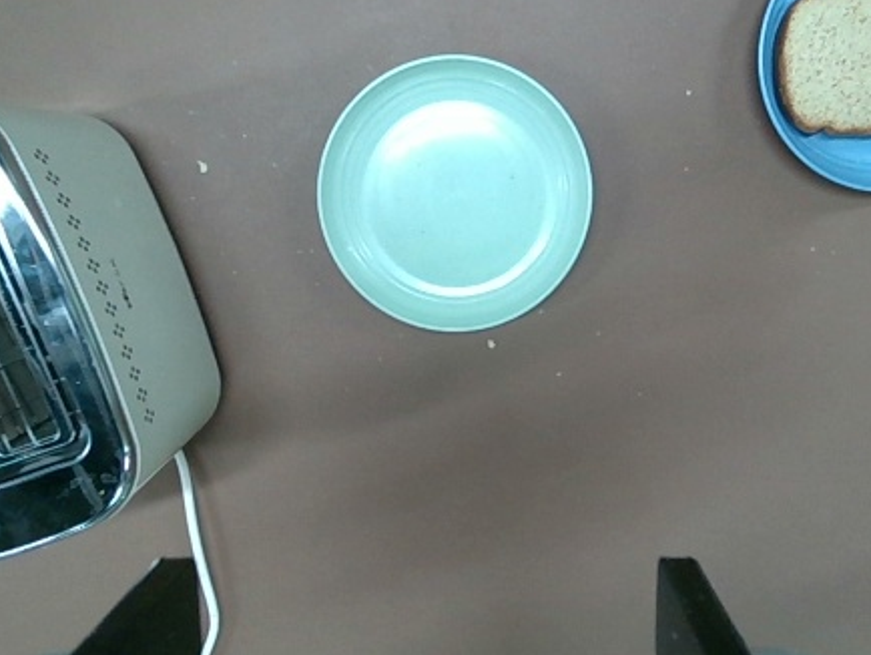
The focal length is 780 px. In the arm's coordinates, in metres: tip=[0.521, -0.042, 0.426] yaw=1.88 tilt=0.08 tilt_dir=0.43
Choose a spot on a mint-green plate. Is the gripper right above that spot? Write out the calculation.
Mint-green plate: at (454, 179)
Where the gripper would land: (460, 266)
Gap right in the image ~ -0.003 m
Gap up in the image ~ 0.065 m
Image right, in the arm's axes = (cos(yaw), sin(yaw)) = (cos(1.88), sin(1.88)) = (-0.304, 0.953)
Image up, in the arm's axes = (-sin(yaw), cos(yaw)) = (-0.953, -0.304)
Move = gap right * image right + gap up * image up = -0.003 * (-0.304, 0.953) + 0.065 * (-0.953, -0.304) = (-0.061, -0.023) m
Goal = tip + move = (0.521, -0.042) + (-0.061, -0.023) = (0.460, -0.065) m
Distance to move = sqrt((-0.061)**2 + (-0.023)**2) = 0.065 m
Lined up (within 0.02 m)? 0.065 >= 0.02, so no
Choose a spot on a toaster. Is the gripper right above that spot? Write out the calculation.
Toaster: at (17, 230)
Where the gripper would land: (460, 266)
Gap right in the image ~ -0.228 m
Gap up in the image ~ 0.052 m
Image right, in the arm's axes = (cos(yaw), sin(yaw)) = (cos(1.88), sin(1.88)) = (-0.304, 0.953)
Image up, in the arm's axes = (-sin(yaw), cos(yaw)) = (-0.953, -0.304)
Move = gap right * image right + gap up * image up = -0.228 * (-0.304, 0.953) + 0.052 * (-0.953, -0.304) = (0.020, -0.233) m
Goal = tip + move = (0.521, -0.042) + (0.020, -0.233) = (0.541, -0.275) m
Distance to move = sqrt(0.020**2 + (-0.233)**2) = 0.234 m
Lined up (within 0.02 m)? 0.234 >= 0.02, so no
